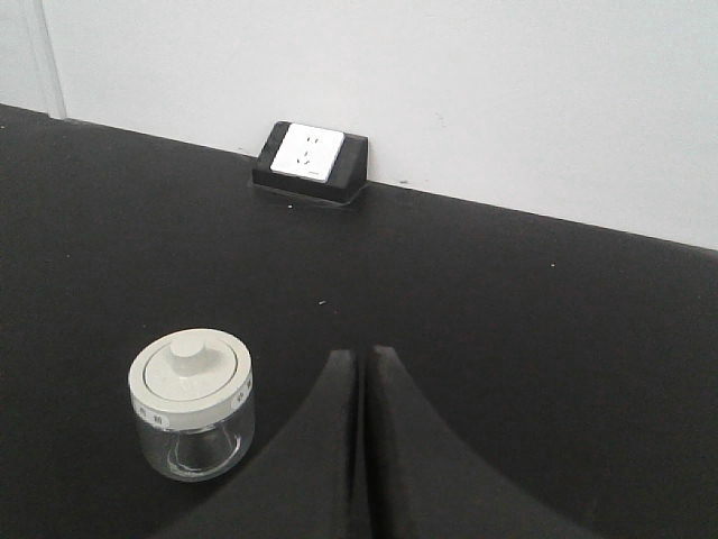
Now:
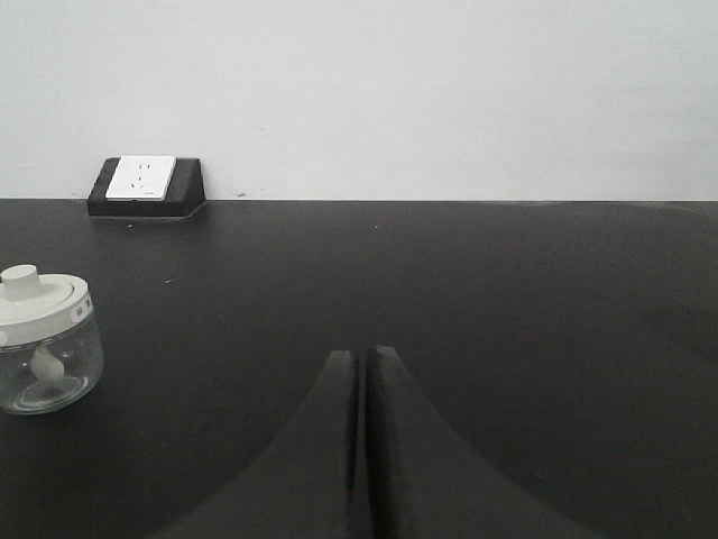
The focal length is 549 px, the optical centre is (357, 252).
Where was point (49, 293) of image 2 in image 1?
[214, 368]
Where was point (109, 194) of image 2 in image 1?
[274, 166]
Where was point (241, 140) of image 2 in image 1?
[416, 126]
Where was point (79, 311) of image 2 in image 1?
[239, 397]
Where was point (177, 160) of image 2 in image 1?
[346, 136]
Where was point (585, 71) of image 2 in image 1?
out of view
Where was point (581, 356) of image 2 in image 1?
out of view
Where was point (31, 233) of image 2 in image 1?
[199, 197]
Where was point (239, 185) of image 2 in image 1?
[403, 172]
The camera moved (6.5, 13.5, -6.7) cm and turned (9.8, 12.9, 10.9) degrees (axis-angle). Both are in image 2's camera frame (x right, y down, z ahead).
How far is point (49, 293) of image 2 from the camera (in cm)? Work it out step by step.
Match in image 1: (214, 368)
Lens distortion: small
Corrected for the turn = (214, 368) rotated by (-9.8, -12.9, -10.9) degrees = (97, 529)
Disparity in y = 529 - 293 = 236 px
Pixels from centre = 529 - 252 = 277 px
Depth = (focal length * move down - pixels from centre * move ahead) / disparity = (549 * 13.5 - 277 * (-6.7)) / 236 = (7411.5 - (-1855.9)) / 236 = 9267.4 / 236 = 39.3 cm
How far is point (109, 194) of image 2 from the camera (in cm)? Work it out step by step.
Match in image 1: (274, 166)
Lens distortion: small
Corrected for the turn = (274, 166) rotated by (-9.8, -12.9, -10.9) degrees = (136, 288)
Disparity in y = 288 - 194 = 94 px
Pixels from centre = 288 - 252 = 36 px
Depth = (focal length * move down - pixels from centre * move ahead) / disparity = (549 * 13.5 - 36 * (-6.7)) / 94 = (7411.5 - (-241.2)) / 94 = 7652.7 / 94 = 81.4 cm
